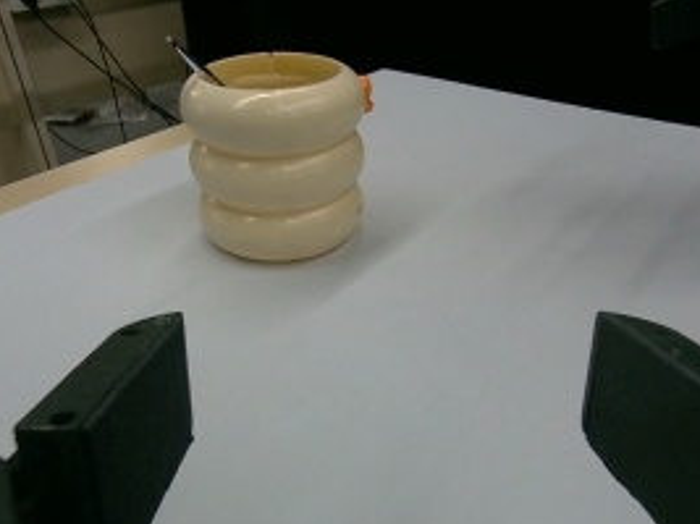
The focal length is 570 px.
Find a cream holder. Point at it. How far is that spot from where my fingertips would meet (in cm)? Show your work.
Where the fingertips would meet: pixel (391, 344), depth ≈ 11.4 cm
Cream holder: pixel (276, 153), depth ≈ 29.4 cm
Ahead = object depth - fingertip depth = 29.4 - 11.4 = 18.0 cm
Right of the fingertips ≈ -4.4 cm
Down from the fingertips ≈ -8.7 cm
Total distance = √(ahead² + right² + down²) = √(18.0² + (-4.4)² + (-8.7)²) = 20.5 cm
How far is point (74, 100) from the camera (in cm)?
144.1
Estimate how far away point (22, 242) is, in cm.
36.4
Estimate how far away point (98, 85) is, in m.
1.449
